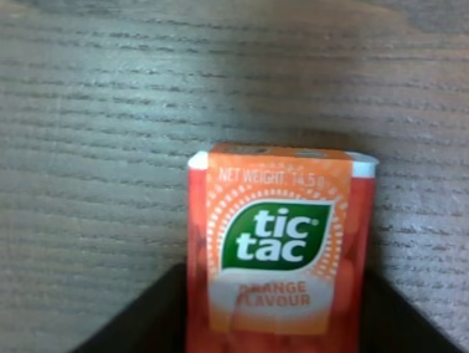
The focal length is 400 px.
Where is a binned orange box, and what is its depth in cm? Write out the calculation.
Location: (281, 199)
Opposite edges: (187, 254), (363, 257)
Size in pixels = √((363 − 187)² + (257 − 254)²) = 176 px
Physical size ≈ 3.6 cm
Depth = focal length × physical size ÷ size in pixels = 400 × 3.6 ÷ 176 = 8.2 cm
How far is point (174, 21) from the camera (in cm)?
9.1
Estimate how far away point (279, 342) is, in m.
0.082
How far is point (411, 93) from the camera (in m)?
0.094
